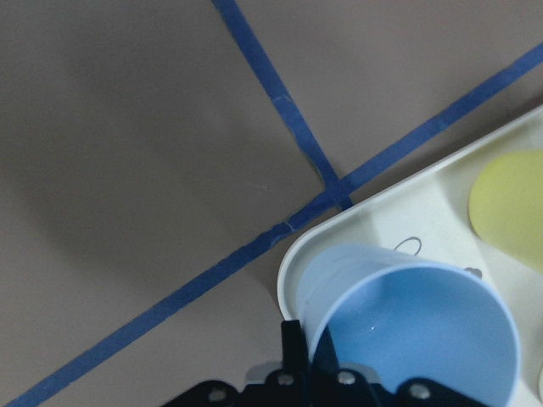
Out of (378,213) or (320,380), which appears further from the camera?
(378,213)

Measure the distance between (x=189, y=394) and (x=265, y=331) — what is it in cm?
11.4

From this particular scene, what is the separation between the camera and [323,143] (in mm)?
208

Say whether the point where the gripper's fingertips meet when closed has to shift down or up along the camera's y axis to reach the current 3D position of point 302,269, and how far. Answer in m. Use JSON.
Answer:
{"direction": "up", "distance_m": 0.023}

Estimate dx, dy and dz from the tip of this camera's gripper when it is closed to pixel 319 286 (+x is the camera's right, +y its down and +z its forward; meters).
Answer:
(0.008, -0.022, 0.013)

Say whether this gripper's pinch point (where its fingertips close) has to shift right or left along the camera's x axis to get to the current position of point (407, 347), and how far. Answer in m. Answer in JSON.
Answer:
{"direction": "right", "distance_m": 0.052}

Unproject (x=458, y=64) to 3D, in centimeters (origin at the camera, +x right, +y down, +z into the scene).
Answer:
(10.2, -7.8, 21.7)

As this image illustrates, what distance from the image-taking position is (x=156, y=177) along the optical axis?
0.19 meters

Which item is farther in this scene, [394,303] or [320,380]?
[394,303]

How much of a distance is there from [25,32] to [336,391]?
0.19m

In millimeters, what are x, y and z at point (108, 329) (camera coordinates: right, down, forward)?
(-84, 63, 200)

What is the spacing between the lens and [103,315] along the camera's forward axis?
19.8cm

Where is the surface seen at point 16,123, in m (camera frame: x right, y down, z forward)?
(-0.116, -0.037, 0.177)

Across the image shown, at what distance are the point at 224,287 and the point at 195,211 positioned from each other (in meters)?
0.04

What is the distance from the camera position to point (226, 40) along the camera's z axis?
0.623ft

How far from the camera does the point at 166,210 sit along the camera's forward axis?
0.20m

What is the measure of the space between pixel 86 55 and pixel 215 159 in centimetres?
7.4

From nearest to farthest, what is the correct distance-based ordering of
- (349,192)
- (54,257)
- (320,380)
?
(320,380) < (54,257) < (349,192)

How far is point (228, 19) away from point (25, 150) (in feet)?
0.37

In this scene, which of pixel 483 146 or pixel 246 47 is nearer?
pixel 246 47

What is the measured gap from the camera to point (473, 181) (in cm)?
22.5

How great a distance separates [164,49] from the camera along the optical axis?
0.18 meters

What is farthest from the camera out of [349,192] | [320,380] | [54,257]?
[349,192]

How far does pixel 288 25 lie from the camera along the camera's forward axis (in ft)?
0.64

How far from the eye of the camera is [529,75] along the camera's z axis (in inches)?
8.94

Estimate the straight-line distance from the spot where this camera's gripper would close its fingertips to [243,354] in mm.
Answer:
69

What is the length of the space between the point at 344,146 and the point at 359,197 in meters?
0.03
